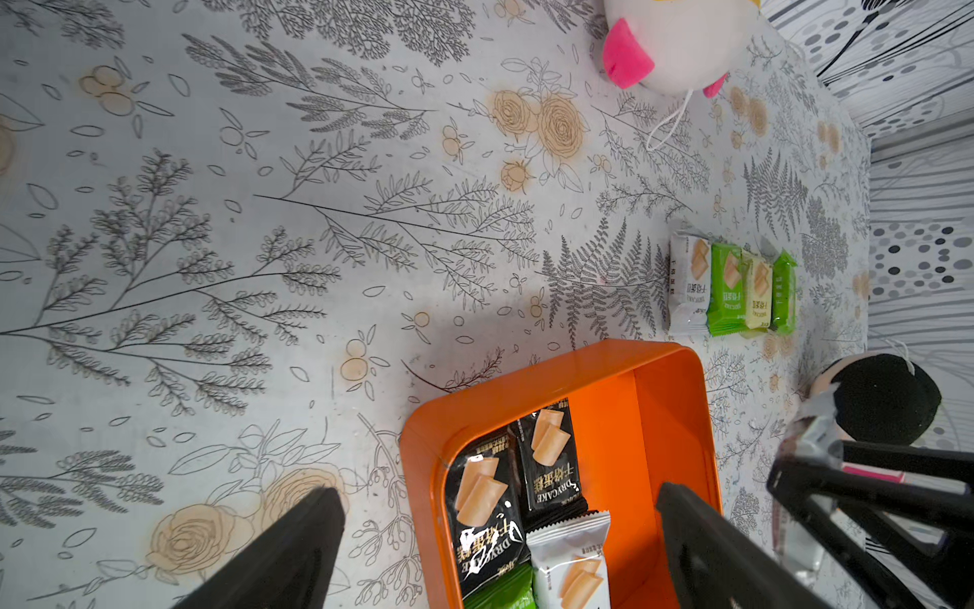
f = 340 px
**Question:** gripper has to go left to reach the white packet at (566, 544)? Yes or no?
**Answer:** no

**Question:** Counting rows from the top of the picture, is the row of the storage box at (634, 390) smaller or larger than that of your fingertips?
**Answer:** smaller

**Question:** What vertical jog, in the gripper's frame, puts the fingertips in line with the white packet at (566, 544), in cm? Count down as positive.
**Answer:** 11.4

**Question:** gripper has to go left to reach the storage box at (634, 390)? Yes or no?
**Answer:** no

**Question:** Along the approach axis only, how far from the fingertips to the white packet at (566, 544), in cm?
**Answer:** 5.6

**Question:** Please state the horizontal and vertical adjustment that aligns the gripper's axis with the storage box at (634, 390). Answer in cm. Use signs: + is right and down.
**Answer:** [11.1, 9.0]

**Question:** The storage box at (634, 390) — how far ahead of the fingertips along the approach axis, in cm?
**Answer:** 15.2

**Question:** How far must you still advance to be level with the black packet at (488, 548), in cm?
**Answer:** 4.0

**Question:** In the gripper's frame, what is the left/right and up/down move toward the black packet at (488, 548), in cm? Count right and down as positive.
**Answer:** [-0.2, 9.1]

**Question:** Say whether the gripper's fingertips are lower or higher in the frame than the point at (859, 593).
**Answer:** higher

